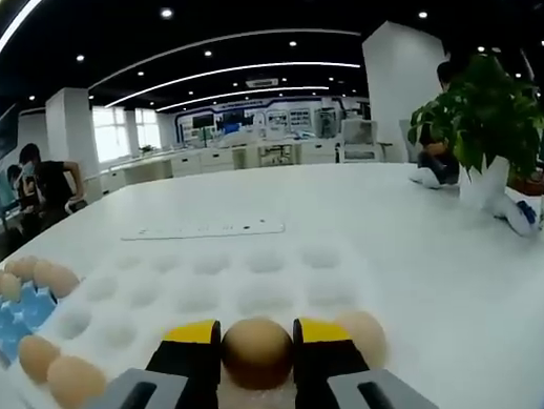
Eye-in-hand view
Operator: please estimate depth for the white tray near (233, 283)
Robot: 17.8 cm
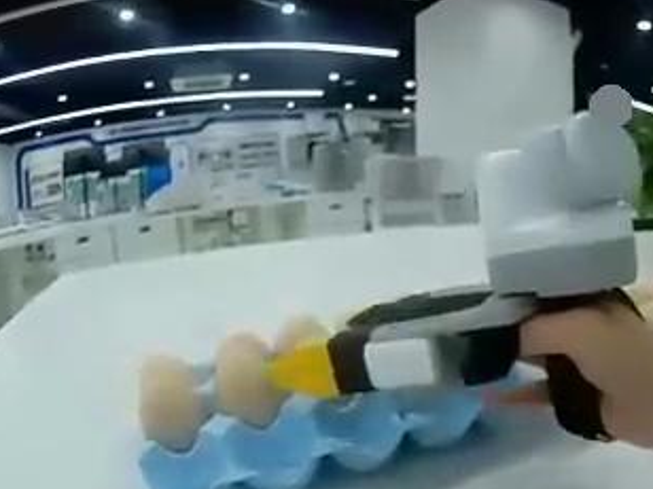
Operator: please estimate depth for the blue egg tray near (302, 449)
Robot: 21.6 cm
